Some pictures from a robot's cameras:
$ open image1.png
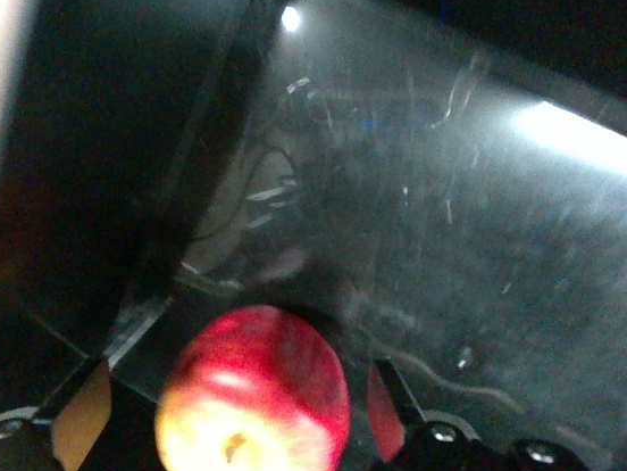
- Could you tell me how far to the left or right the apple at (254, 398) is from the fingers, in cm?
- right 0.6 centimetres
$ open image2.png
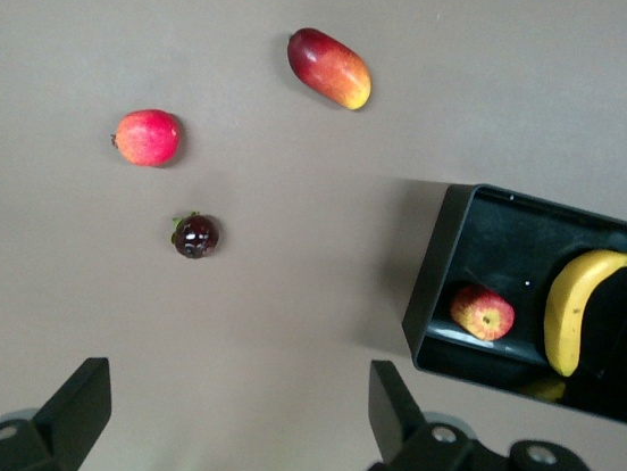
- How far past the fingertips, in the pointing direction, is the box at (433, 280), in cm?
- 38.3 centimetres
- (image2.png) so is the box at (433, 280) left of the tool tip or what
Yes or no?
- no
